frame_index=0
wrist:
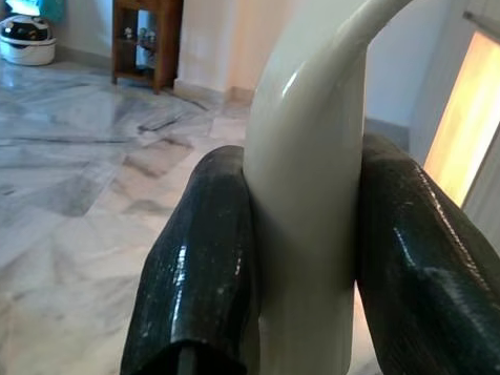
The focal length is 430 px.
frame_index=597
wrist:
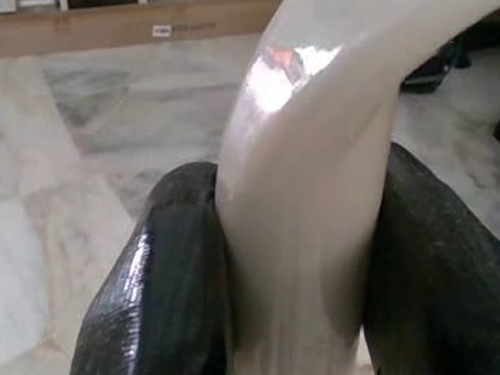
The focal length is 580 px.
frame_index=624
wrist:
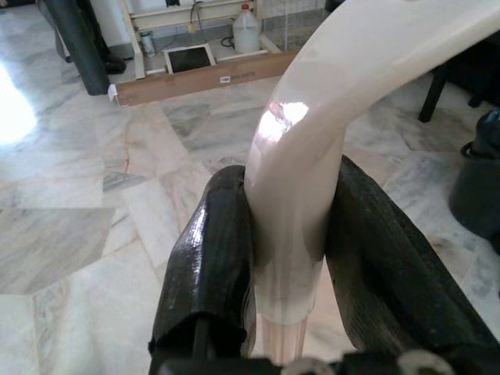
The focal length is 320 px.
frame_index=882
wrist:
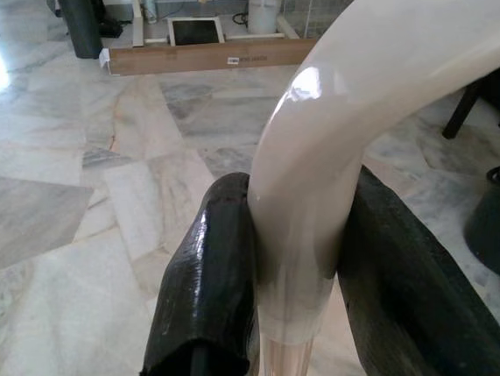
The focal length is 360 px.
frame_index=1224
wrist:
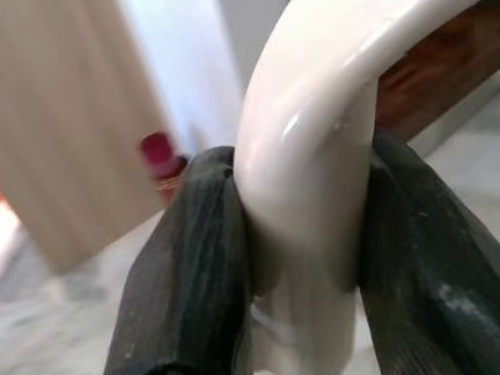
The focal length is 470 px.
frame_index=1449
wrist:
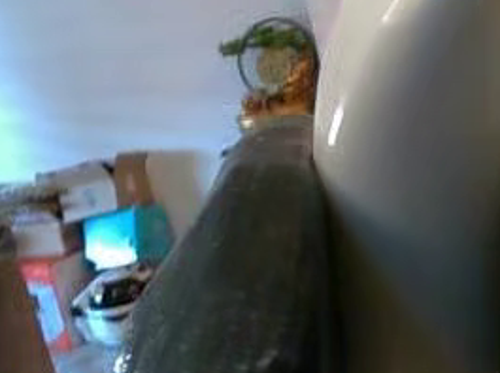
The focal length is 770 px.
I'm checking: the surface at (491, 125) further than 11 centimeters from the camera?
no
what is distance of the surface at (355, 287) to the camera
7 centimeters
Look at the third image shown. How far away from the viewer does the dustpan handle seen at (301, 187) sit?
7 centimeters
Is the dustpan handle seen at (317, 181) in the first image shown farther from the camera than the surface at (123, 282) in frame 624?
no
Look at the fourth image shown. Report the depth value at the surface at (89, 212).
92 centimeters
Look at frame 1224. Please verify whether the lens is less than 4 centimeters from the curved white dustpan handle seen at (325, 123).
no
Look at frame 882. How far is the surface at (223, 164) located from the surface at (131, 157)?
28 centimeters
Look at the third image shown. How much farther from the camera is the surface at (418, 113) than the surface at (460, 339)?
118 centimeters
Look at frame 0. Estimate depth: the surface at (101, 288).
107 centimeters
